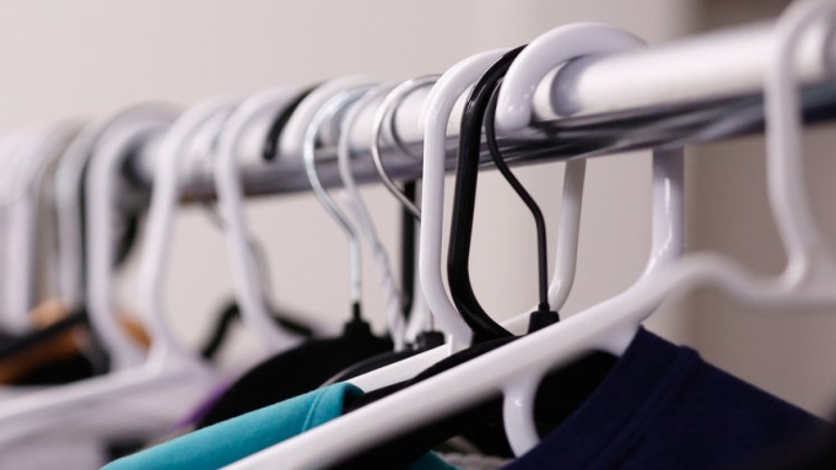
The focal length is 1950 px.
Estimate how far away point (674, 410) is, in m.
0.811
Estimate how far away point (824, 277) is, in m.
0.719
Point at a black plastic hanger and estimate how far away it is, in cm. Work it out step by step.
Pixel: (302, 355)
Opposite edges: (289, 398), (312, 87)
Span in the image = √((312 − 289)² + (398 − 87)²) = 312 px
Real span ≈ 15.6 cm
Distance = focal length × real span / span in the image = 1950 × 15.6 / 312 = 97.5 cm
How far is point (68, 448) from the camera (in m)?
1.262
